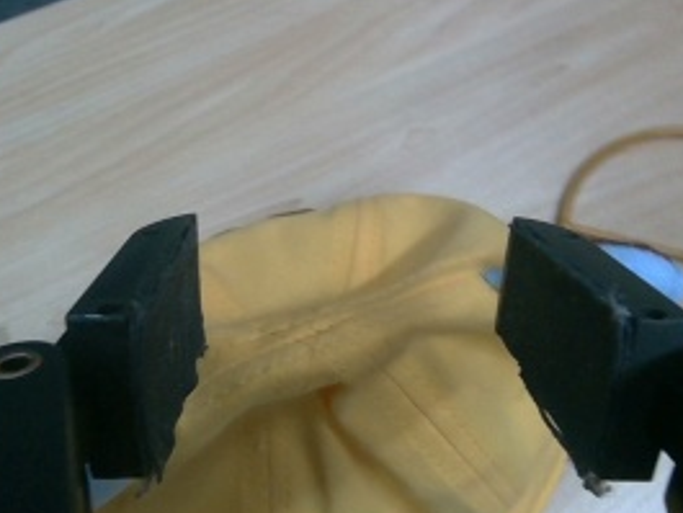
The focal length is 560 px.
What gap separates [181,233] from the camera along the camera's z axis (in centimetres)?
9.3

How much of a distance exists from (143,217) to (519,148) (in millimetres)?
201

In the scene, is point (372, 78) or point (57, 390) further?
point (372, 78)

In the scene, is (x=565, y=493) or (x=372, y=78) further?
(x=372, y=78)

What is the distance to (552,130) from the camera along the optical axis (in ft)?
1.019

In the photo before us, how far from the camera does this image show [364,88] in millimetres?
315

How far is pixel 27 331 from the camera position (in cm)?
25.0

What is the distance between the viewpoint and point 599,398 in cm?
7.7

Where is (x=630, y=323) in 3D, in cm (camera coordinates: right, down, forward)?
(3.6, 0.8, 7.3)

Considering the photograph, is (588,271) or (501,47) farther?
(501,47)

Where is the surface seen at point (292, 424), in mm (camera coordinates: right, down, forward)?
(-19, 64, 216)

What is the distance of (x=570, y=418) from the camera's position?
84 millimetres

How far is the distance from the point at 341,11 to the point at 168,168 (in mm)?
146

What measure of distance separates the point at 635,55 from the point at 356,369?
0.262m

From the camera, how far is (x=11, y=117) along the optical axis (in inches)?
11.66

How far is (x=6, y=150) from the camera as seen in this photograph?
0.287 meters

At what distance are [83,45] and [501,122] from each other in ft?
0.808

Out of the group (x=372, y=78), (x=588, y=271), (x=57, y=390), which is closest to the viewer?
(x=57, y=390)

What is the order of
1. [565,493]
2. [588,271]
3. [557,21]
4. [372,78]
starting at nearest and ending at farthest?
1. [588,271]
2. [565,493]
3. [372,78]
4. [557,21]

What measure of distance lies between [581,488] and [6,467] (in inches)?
9.40

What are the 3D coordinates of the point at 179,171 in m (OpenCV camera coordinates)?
(-0.086, -0.045, 0.288)

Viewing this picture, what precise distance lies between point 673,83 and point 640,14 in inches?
2.12

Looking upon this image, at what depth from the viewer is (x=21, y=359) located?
0.068 metres
